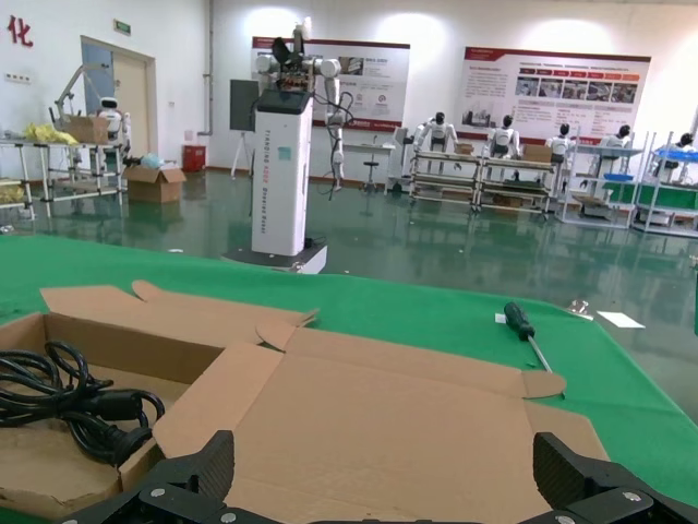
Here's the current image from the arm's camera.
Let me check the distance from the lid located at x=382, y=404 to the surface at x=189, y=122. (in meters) Roughly 7.27m.
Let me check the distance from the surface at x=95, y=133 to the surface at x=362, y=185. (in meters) Roughly 3.63m.
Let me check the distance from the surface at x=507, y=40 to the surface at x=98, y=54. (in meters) Roughly 5.39m.
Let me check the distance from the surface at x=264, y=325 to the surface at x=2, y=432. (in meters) Roughly 0.27m.
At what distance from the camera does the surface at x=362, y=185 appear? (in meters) Roughly 6.69m.
